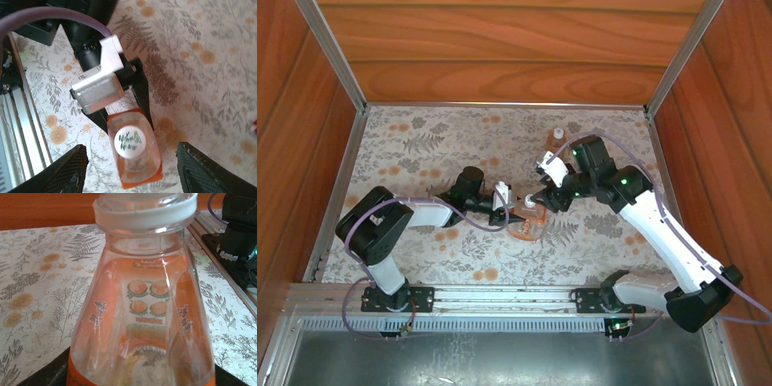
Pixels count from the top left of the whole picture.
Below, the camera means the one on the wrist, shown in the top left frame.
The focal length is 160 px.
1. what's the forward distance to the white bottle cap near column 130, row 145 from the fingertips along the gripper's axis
Still 0.033 m.
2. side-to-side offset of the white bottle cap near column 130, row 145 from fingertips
Roughly 0.001 m left for the white bottle cap near column 130, row 145.
